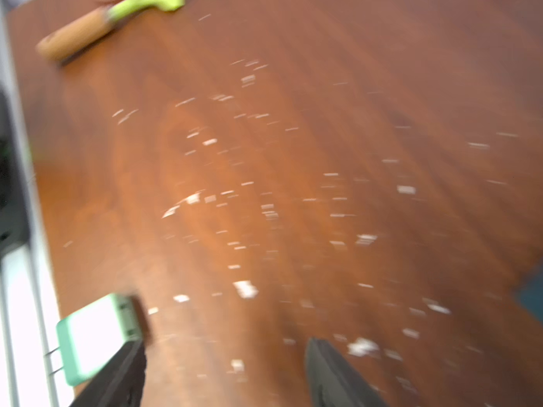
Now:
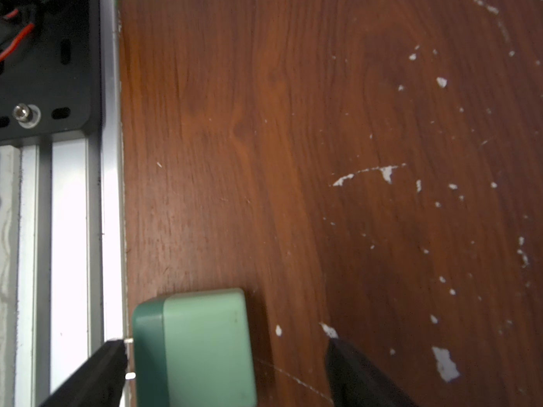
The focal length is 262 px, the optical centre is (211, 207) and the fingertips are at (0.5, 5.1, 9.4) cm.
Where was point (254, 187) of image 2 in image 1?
[123, 234]
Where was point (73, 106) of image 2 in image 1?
[11, 228]
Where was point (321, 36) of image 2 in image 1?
[144, 141]
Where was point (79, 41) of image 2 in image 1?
[9, 192]
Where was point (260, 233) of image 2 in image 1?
[131, 259]
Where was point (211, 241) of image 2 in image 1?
[105, 274]
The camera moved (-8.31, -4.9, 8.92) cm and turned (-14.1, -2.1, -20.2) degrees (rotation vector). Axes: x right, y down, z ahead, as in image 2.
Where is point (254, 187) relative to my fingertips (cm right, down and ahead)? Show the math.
In image 1: (123, 234)
Lens distortion: small
With the camera's turn undone = (123, 234) rotated by (14.1, 2.1, 20.2) degrees = (139, 140)
Shift in x = 139 - 254 = -115 px
Pixels from centre = 139 - 211 = -72 px
Depth = (focal length × move right - pixels from centre × move ahead) / shift = (262 × (-8.31) - (-72) × 8.92) / (-115) = (-2177.22 - (-642.24)) / (-115) = -1534.98 / (-115) = 13.3 cm
Right of the camera = (x - centre x) × depth / focal length = (254 - 211) × 13.3 / 262 = 2.2 cm
Down from the camera = (y - centre y) × depth / focal length = (187 - 207) × 13.3 / 262 = -1.0 cm
Offset = (right, down, depth) - fingertips = (2.2, -1.0, 13.3) - (0.5, 5.1, 9.4) = (1.7, -6.1, 3.9) cm
If I closed now, would that point be between the fingertips? no
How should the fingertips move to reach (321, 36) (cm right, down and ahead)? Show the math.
In image 1: (144, 141)
Lens distortion: small
With the camera's turn undone = (144, 141) rotated by (14.1, 2.1, 20.2) degrees = (189, 48)
Shift in x = 189 - 321 = -132 px
Pixels from centre = 189 - 211 = -22 px
Depth = (focal length × move right - pixels from centre × move ahead) / shift = (262 × (-8.31) - (-22) × 8.92) / (-132) = (-2177.22 - (-196.24)) / (-132) = -1980.98 / (-132) = 15.0 cm
Right of the camera ≈ 6.3 cm
Down from the camera ≈ -9.2 cm
Offset = (right, down, depth) - fingertips = (6.3, -9.2, 15.0) - (0.5, 5.1, 9.4) = (5.8, -14.3, 5.6) cm
If I closed now, would that point be between the fingertips? no
